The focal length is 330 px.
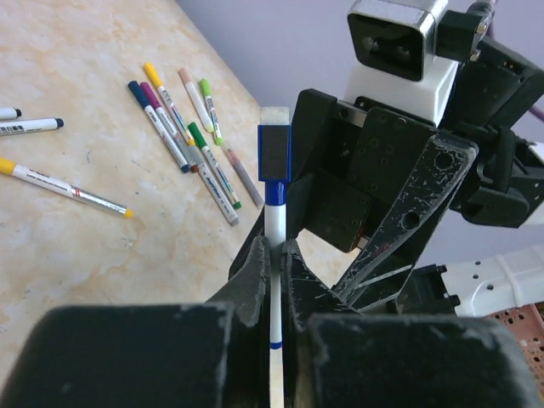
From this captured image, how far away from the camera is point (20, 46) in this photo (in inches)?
13.52

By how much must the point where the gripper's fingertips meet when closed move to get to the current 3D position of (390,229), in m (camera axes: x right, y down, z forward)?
(0.057, -0.006, 0.019)

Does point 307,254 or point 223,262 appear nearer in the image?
point 223,262

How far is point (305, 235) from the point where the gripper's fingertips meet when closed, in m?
0.406

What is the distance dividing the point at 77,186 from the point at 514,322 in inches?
27.72

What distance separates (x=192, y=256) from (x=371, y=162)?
236 mm

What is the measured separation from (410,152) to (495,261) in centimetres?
31.2

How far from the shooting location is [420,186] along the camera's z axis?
16.5 centimetres

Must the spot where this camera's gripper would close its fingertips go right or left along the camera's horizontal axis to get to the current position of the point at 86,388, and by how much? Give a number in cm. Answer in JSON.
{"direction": "left", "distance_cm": 1.8}

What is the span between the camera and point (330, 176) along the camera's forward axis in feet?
0.709

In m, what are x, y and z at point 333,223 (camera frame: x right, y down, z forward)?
(0.039, 0.013, 0.228)

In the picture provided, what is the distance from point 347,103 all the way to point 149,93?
1.062ft

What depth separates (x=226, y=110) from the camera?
0.579 m

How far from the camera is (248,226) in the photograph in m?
0.459

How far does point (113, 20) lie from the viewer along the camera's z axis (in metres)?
0.481

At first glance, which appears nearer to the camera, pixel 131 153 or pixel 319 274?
pixel 131 153

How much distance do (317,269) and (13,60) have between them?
1.490 ft

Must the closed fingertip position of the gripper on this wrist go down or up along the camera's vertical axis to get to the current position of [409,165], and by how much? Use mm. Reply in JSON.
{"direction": "up", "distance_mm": 41}

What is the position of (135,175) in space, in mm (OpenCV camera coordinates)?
(-155, -32, 363)

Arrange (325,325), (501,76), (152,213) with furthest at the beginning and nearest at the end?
(152,213) > (501,76) > (325,325)

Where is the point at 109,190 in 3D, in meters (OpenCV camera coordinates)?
(-0.167, -0.014, 0.329)

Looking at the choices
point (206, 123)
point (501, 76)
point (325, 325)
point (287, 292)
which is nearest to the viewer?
point (325, 325)

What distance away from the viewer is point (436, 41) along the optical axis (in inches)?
6.14

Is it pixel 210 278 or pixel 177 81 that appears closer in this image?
pixel 210 278

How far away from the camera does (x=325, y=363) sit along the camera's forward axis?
0.032 meters

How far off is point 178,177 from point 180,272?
0.127 m

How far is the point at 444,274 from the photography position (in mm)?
423
